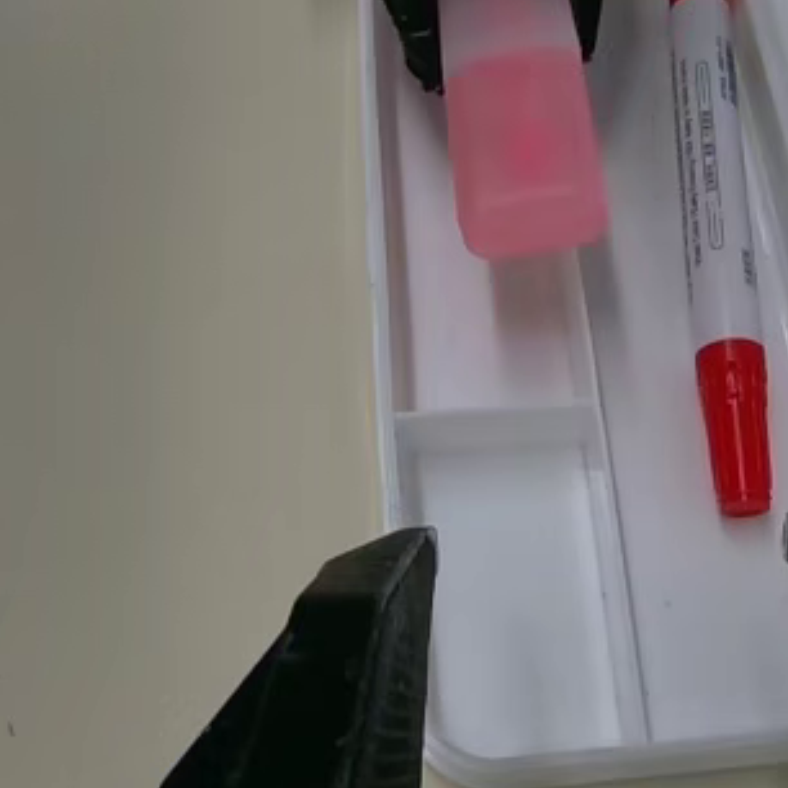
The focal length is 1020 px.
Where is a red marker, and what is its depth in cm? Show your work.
Location: (722, 274)
Edge pixels: (686, 247), (750, 241)
Span in pixels = sqrt((750 - 686)**2 + (247 - 241)**2) = 64 px
Actual span ~ 1.3 cm
Depth = focal length * actual span / span in pixels = 1020 * 1.3 / 64 = 20.7 cm
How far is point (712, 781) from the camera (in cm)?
17.3
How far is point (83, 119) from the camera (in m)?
0.223
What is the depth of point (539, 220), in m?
0.179
